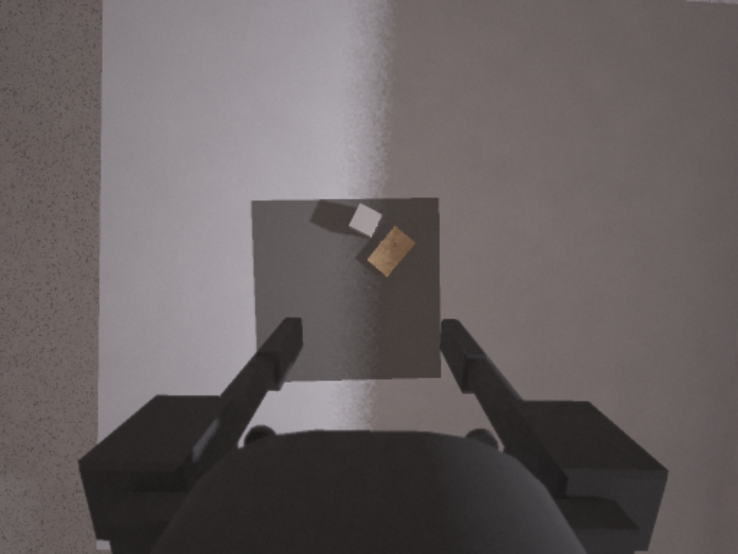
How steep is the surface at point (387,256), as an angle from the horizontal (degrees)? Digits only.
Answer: 1
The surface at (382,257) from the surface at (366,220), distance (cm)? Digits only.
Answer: 5.8
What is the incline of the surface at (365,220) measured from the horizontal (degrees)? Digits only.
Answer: 0
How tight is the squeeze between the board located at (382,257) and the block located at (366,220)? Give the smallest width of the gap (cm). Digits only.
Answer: 1.5
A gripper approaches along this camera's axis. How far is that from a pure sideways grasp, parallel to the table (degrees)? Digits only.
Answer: 87
